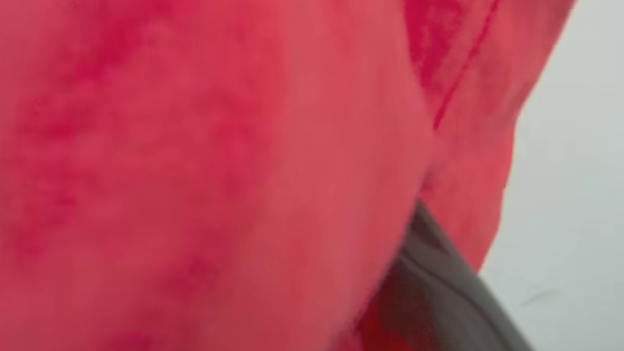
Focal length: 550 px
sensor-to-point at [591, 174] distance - 21 inches
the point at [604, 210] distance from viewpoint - 21 inches
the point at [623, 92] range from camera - 20 inches
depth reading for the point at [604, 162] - 21 inches
